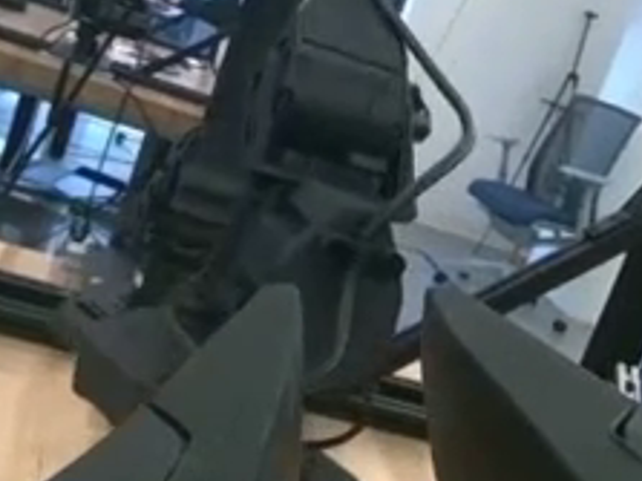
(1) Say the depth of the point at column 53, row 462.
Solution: Depth: 549 mm.
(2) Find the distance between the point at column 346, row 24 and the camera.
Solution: It's roughly 454 mm from the lens.
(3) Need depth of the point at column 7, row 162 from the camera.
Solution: It's 2976 mm away.
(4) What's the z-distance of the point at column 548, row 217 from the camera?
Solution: It's about 4450 mm away.
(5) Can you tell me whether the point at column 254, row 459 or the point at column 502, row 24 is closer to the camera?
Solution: It's the point at column 254, row 459.
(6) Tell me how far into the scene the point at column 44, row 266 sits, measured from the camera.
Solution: 805 mm or so.
